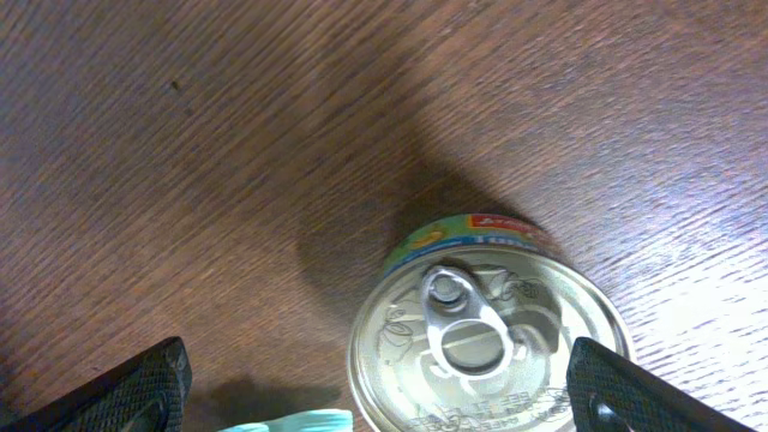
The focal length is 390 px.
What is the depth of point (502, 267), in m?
0.096
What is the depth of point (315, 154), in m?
0.129
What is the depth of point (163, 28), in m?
0.125
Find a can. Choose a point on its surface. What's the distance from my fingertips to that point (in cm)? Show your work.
Where the fingertips would meet: pixel (379, 357), depth ≈ 9.5 cm
Can: pixel (478, 310), depth ≈ 9.8 cm
Forward = object depth − fingertip depth = 9.8 − 9.5 = 0.3 cm
Right of the fingertips ≈ 2.5 cm
Down from the fingertips ≈ -1.1 cm
Total distance = √(forward² + right² + down²) = √(0.3² + 2.5² + (-1.1)²) = 2.7 cm
